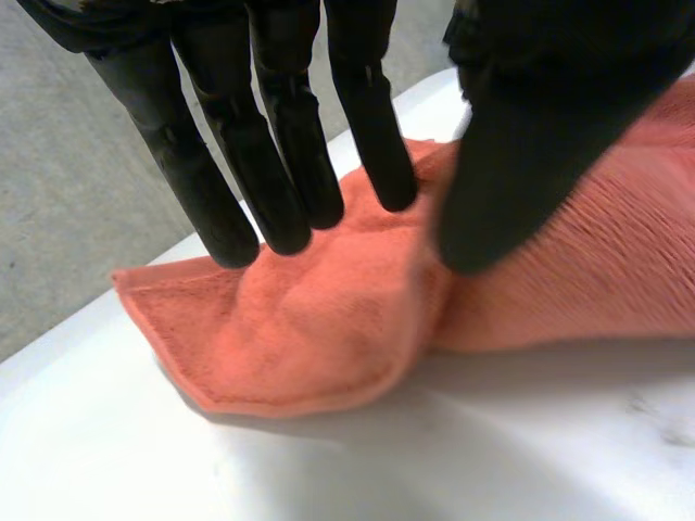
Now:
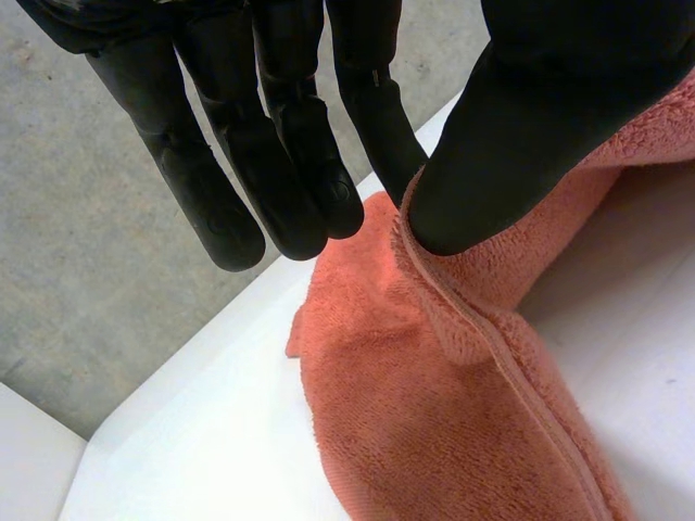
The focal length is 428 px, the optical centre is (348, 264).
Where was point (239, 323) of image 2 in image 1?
[1, 389]
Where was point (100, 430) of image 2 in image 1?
out of view
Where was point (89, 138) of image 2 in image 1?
out of view
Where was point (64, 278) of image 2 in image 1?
out of view
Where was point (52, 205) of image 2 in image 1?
out of view
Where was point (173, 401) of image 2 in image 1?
out of view
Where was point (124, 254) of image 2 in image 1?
out of view
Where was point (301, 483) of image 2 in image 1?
out of view
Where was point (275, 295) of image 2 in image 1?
[51, 359]
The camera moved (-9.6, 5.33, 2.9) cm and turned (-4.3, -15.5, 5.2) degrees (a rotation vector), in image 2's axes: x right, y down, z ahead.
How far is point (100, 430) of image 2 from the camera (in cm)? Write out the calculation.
Match in image 1: out of view, so can't triangulate
Depth ≈ 59.2 cm
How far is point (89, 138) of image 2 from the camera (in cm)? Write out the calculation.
Match in image 1: out of view, so can't triangulate
Depth ≈ 56.4 cm
